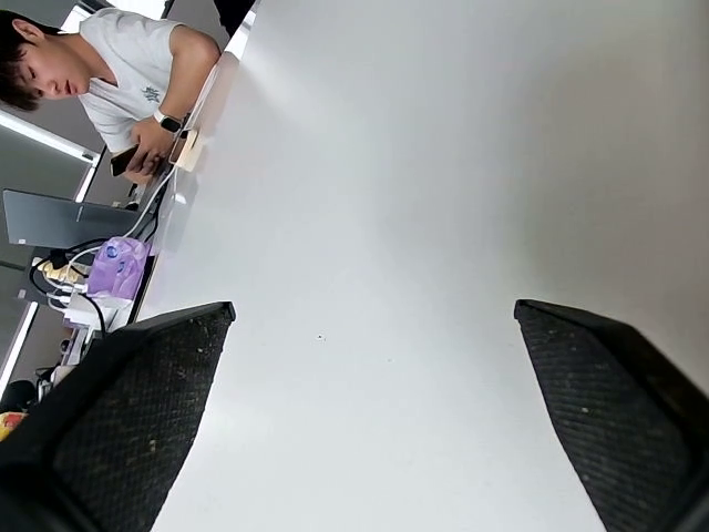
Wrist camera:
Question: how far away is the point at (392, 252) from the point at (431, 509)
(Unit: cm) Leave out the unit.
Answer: 11.1

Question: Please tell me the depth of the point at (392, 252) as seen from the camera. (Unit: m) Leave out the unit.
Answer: 0.173

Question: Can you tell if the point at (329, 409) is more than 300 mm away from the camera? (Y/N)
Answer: N

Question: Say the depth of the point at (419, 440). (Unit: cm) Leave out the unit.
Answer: 13.0

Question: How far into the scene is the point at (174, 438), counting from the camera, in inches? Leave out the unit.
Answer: 2.8

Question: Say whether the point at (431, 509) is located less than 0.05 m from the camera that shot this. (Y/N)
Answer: N

